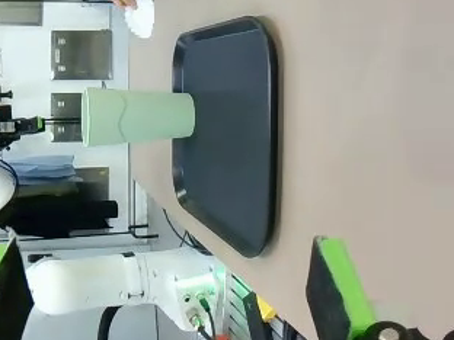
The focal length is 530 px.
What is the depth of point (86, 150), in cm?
439.7
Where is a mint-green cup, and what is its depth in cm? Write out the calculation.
Position in the image: (117, 115)
Opposite edges: (138, 92), (138, 141)
Apparent size = 141 − 92 = 49 px
Real size ≈ 7.0 cm
Depth = focal length × real size / apparent size = 530 × 7.0 / 49 = 75.7 cm
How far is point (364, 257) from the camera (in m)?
0.379
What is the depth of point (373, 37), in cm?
37.0
